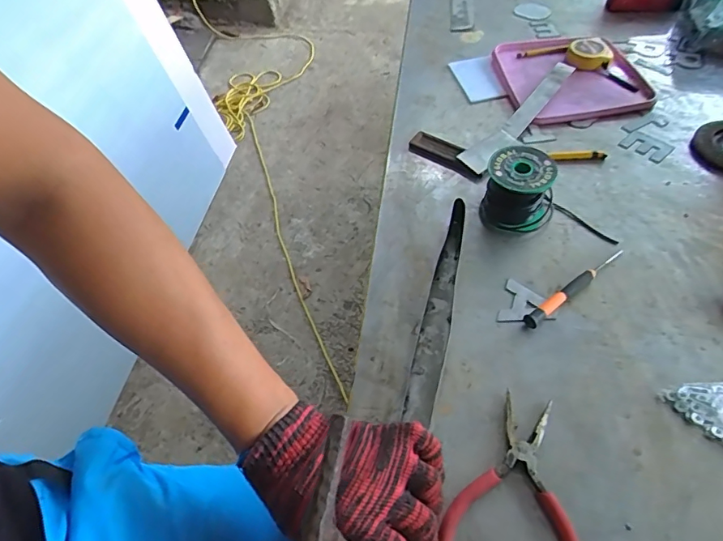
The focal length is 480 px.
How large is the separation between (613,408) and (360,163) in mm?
1478

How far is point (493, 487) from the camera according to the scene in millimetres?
379

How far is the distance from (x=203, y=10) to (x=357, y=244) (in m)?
1.613

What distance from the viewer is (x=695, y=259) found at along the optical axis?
1.658 feet

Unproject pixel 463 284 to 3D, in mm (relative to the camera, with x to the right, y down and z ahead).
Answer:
(106, 15, 500)

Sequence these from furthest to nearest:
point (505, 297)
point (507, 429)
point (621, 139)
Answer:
point (621, 139) > point (505, 297) > point (507, 429)

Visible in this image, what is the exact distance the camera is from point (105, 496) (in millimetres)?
358

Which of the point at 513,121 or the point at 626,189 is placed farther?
the point at 513,121

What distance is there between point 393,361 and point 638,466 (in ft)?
0.710

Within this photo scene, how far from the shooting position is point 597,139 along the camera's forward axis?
63.6cm

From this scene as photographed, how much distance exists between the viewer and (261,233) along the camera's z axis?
1601 millimetres

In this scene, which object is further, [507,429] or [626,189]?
[626,189]

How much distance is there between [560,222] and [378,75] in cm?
175.5

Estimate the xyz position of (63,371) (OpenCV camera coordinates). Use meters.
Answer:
(-0.723, 0.245, 1.162)

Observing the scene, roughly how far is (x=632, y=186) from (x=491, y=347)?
29.2 cm

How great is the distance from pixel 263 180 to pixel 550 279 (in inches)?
55.40

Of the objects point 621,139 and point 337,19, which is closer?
point 621,139

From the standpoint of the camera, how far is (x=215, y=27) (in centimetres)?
232.6

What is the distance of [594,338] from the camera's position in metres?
0.455

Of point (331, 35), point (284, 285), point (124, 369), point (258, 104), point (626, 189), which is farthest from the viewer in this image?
point (331, 35)

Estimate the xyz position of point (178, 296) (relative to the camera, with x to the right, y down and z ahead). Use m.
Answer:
(-0.127, 0.018, 0.331)

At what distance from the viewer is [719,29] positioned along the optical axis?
28.11 inches

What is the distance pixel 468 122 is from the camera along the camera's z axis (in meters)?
0.665
